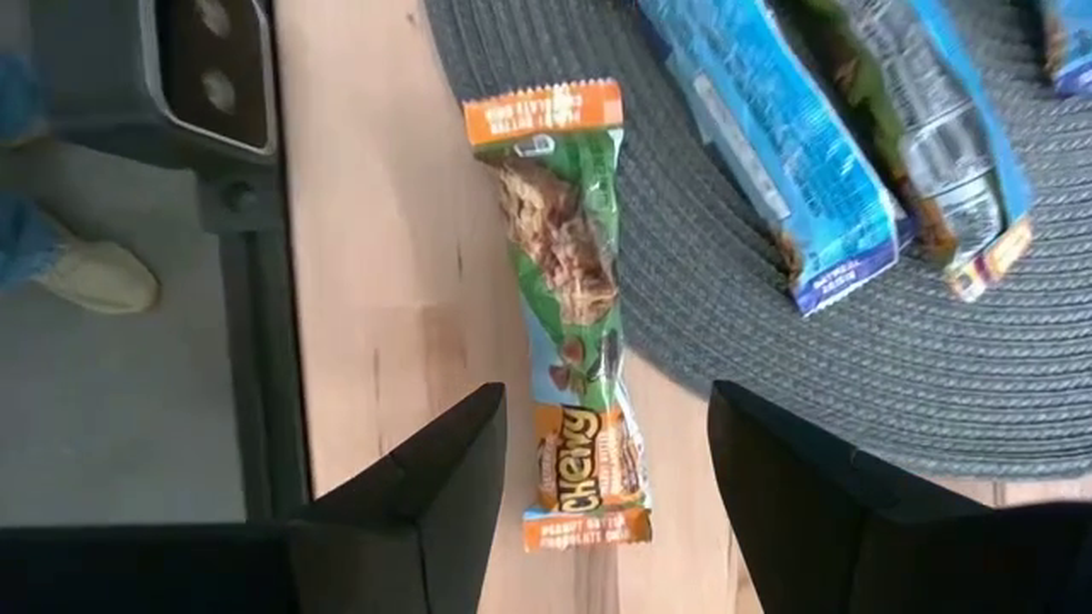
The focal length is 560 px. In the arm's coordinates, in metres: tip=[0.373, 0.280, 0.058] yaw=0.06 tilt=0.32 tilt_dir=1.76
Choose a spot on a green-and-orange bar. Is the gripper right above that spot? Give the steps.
Green-and-orange bar: at (567, 324)
Where the gripper would land: (599, 367)
Offset right in the image ≈ -0.008 m
Offset up in the image ≈ 0.012 m
Image right, in the arm's axes = (cos(yaw), sin(yaw)) = (cos(0.06), sin(0.06)) = (0.998, 0.060)
Image up, in the arm's axes = (-sin(yaw), cos(yaw)) = (-0.060, 0.998)
Move = offset right × image right + offset up × image up = -0.008 × (0.998, 0.060) + 0.012 × (-0.060, 0.998) = (-0.009, 0.011) m
New position = tip + move = (0.373, 0.280) + (-0.009, 0.011) = (0.364, 0.291) m
Distance to move = √((-0.009)² + 0.011²) = 0.014 m
Lined up (within 0.02 m)? 0.014 < 0.02, so yes
